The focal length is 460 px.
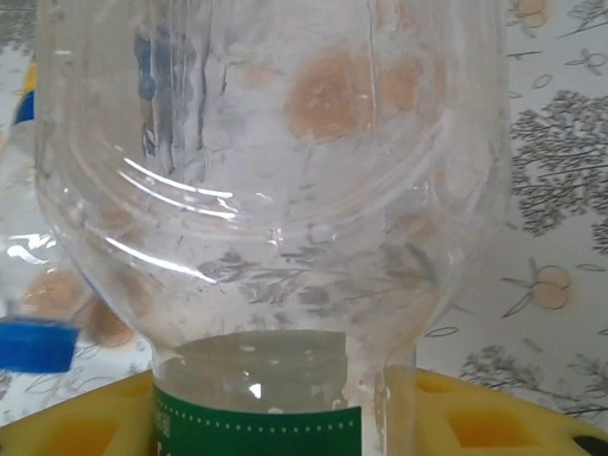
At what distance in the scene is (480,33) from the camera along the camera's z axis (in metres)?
0.201

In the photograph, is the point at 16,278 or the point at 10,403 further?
the point at 10,403

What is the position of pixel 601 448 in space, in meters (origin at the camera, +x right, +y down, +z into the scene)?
(0.038, 0.029, 0.063)

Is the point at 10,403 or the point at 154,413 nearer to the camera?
the point at 154,413

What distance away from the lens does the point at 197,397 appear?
65 mm

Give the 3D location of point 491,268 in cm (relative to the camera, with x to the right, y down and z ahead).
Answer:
(6.6, 1.4, 16.8)

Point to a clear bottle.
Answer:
(275, 165)

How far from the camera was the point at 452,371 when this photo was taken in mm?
162

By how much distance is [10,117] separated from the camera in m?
0.275

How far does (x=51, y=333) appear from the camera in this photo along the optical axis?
163mm

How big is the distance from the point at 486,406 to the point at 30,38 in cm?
34.4

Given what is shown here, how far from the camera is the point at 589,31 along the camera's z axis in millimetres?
184

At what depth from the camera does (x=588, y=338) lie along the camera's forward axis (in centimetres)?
15.3

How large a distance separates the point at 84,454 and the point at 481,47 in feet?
0.666

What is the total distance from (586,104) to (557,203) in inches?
1.60

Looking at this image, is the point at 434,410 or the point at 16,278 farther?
the point at 16,278

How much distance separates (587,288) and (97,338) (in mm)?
196

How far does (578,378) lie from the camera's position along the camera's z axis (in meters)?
0.151
